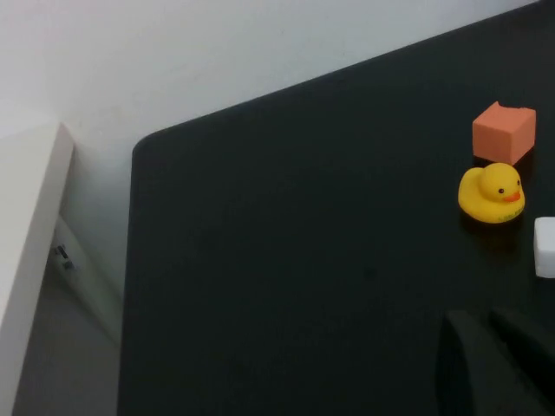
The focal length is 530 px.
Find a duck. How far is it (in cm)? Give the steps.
Position in the image: (492, 198)
Edges: (458, 201), (521, 187)
Apparent size = √((521 - 458)² + (201 - 187)²) = 65 px
Physical size ≈ 5.1 cm
Depth = focal length × physical size / apparent size = 530 × 5.1 / 65 = 41.6 cm
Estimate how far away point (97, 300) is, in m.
0.85
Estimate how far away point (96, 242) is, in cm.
85.2
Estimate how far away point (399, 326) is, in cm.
38.6
